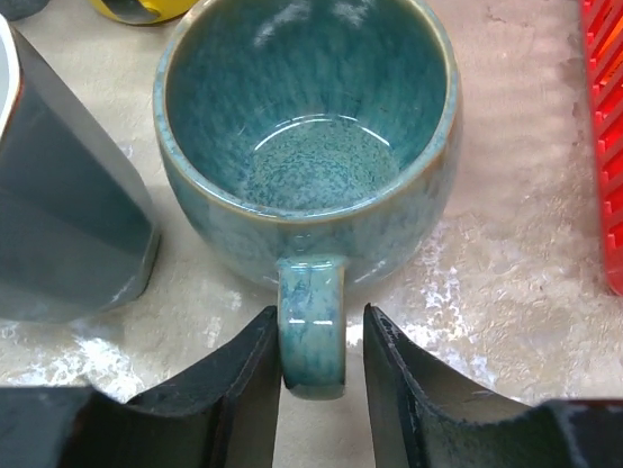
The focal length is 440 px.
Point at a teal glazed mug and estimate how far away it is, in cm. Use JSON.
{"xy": [308, 102], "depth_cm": 19.8}
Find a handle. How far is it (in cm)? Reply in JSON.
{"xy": [310, 303], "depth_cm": 12.5}
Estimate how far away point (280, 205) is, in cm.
19.9
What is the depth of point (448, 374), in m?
0.089
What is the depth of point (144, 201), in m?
0.179
